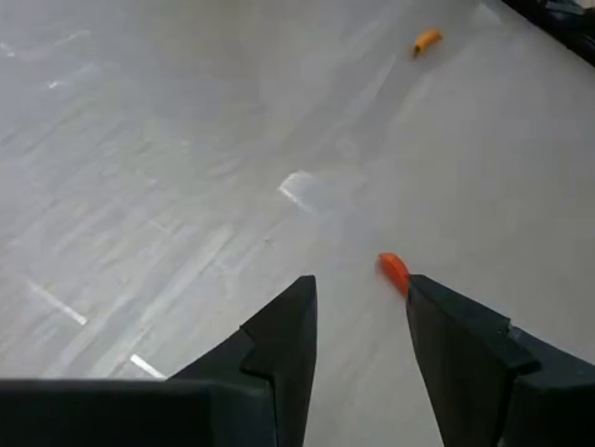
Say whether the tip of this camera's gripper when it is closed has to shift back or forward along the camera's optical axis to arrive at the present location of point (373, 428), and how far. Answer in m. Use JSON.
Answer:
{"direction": "forward", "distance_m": 0.151}

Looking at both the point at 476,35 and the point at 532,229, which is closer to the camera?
the point at 532,229

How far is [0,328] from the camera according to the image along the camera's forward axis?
0.238 meters

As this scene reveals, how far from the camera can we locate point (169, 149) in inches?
12.11

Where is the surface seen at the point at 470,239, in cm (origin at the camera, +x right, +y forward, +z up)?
(15.0, 33.9, -1.3)

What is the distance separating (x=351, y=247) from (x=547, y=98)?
0.325m

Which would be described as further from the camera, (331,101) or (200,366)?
(331,101)

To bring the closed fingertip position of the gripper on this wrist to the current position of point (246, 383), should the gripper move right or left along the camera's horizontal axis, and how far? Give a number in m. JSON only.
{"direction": "left", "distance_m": 0.024}

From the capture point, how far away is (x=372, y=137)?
35.9 centimetres

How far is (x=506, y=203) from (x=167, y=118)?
1.005 ft

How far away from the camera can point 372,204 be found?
0.330 meters

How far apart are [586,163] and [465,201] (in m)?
0.181

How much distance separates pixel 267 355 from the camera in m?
0.064

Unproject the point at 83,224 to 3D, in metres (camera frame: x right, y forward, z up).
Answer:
(-0.140, 0.272, 0.000)

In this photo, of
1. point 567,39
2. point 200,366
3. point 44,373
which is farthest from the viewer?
point 567,39

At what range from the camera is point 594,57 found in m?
0.498

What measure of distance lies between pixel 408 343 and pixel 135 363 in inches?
7.22

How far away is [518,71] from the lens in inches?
17.81

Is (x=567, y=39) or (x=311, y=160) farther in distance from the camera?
(x=567, y=39)

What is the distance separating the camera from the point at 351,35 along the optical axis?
406 millimetres

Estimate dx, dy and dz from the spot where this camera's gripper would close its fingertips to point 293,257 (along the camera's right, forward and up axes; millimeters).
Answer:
(-20, 187, -5)

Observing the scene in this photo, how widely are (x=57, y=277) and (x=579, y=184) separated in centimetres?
47.2

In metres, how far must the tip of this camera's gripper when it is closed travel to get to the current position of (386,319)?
0.197

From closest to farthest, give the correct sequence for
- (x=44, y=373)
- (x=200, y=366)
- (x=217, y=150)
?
(x=200, y=366), (x=44, y=373), (x=217, y=150)

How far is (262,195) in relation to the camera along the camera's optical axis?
0.310 metres

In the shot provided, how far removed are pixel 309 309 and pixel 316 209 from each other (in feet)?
0.758

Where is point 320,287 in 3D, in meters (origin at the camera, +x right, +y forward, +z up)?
(0.017, 0.291, -0.046)
